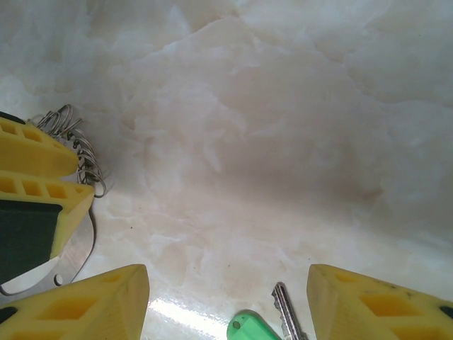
the key @ (291,329) sideways correction	34 millimetres right
the key @ (291,329) ahead of fingertips along the tool axis	26 millimetres
gripper line to the key @ (291,329), vertical (wrist cam)	65 millimetres down
